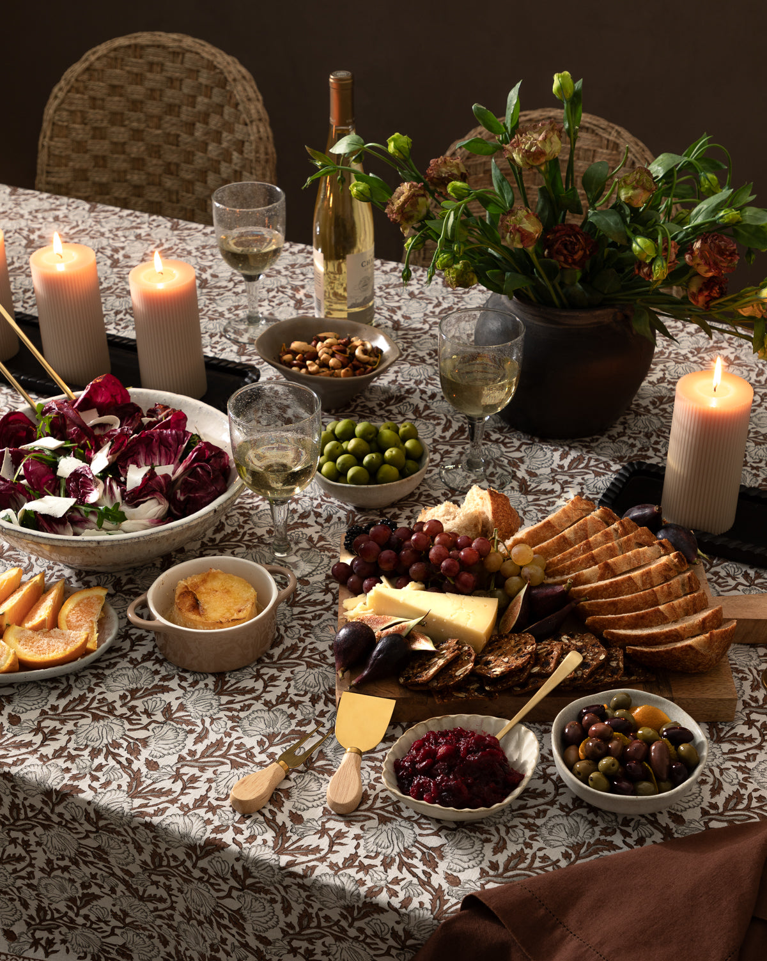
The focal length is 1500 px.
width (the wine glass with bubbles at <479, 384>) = 7.1 centimetres.
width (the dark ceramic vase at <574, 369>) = 16.9 centimetres.
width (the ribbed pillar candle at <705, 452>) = 6.7 centimetres.
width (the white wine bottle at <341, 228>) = 6.3 centimetres.
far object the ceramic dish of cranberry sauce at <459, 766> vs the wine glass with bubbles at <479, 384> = The wine glass with bubbles.
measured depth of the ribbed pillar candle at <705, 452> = 136.6 centimetres.
